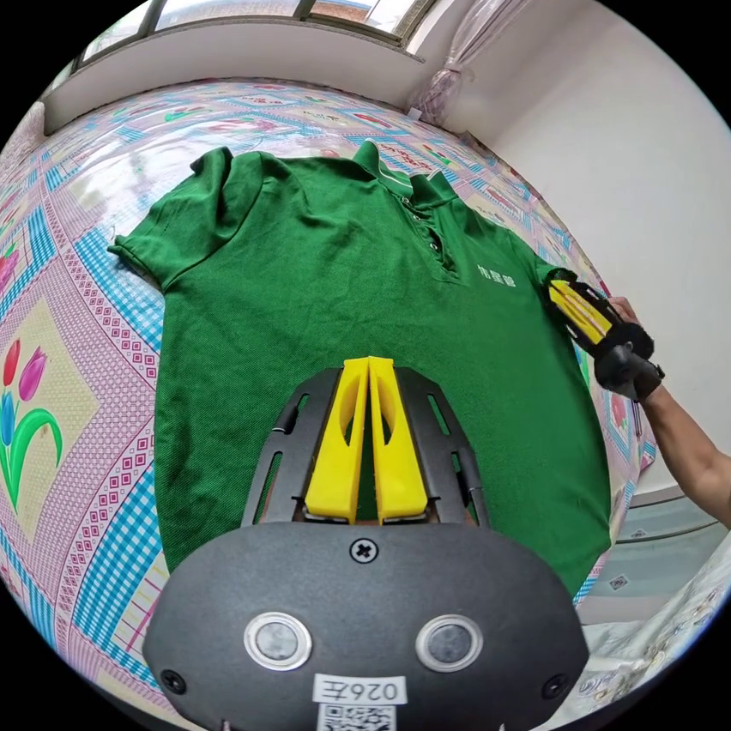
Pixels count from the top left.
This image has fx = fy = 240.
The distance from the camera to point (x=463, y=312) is 258 millimeters.
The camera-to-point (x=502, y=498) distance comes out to 177 millimeters.
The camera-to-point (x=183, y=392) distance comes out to 130 millimeters.
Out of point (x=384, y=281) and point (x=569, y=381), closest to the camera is point (x=384, y=281).
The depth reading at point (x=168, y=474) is 105 millimeters.
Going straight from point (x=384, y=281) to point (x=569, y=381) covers 339 millimeters.
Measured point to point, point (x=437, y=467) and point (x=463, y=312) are 227 millimeters apart.
